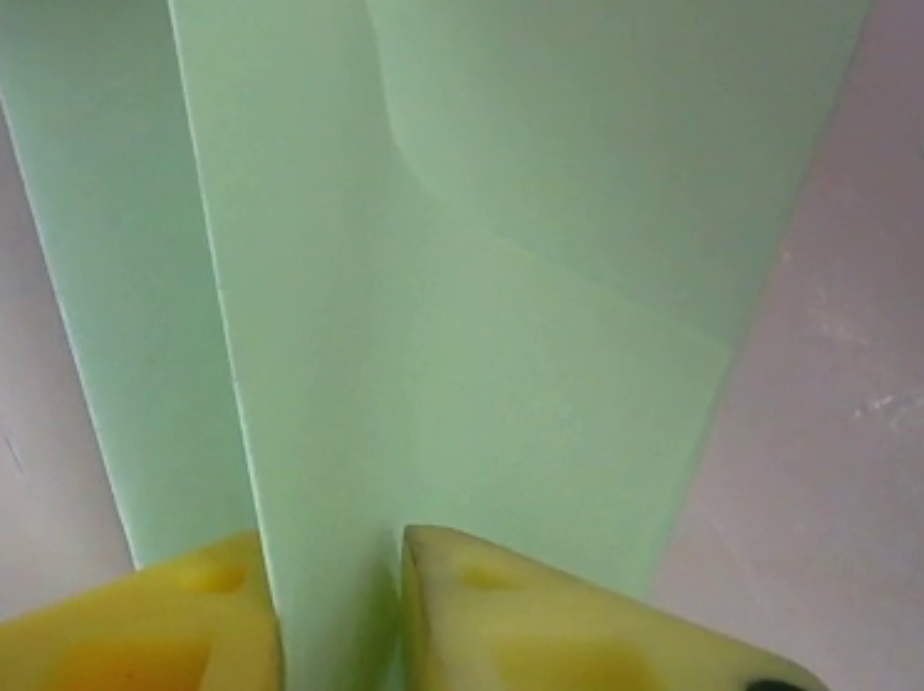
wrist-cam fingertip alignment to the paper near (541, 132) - right: 0.9 inches; up: 1.2 inches
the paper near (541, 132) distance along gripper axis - 1.5 inches
